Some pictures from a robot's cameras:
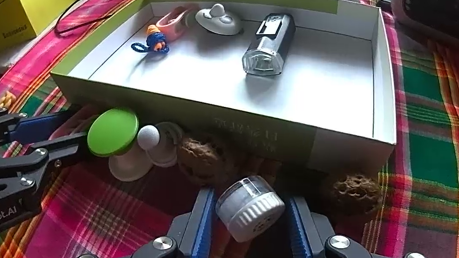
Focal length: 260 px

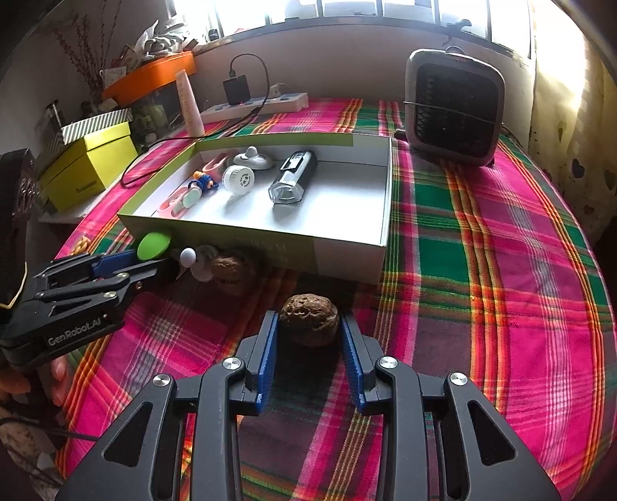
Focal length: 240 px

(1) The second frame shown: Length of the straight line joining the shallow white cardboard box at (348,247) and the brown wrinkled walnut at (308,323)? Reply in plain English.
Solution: Somewhere around 1.7 inches.
